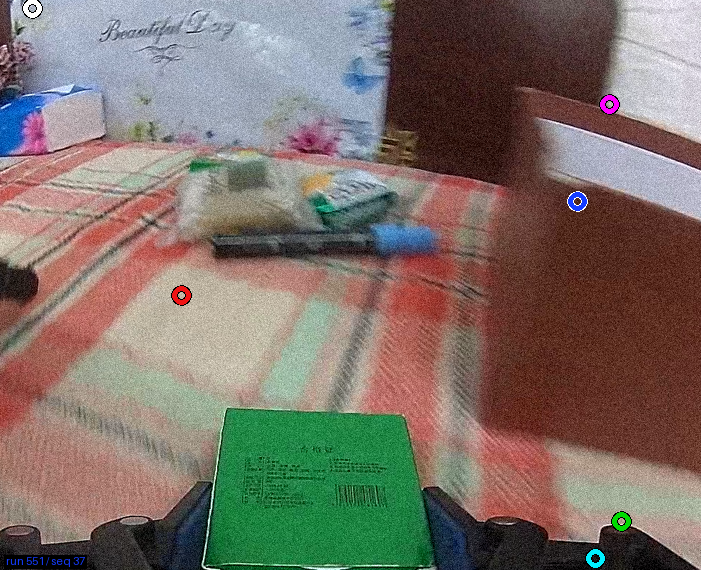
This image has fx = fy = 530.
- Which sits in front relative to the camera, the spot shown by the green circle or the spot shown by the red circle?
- The spot shown by the green circle
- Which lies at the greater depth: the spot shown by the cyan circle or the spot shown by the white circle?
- The spot shown by the white circle
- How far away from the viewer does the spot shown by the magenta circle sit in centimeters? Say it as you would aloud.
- Forty-five centimetres
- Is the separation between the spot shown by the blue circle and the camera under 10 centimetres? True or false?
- False
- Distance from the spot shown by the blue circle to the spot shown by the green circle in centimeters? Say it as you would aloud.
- Eleven centimetres
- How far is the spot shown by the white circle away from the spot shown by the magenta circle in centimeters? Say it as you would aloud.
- Sixty-six centimetres
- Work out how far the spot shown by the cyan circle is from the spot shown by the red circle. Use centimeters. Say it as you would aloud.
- Twenty-three centimetres
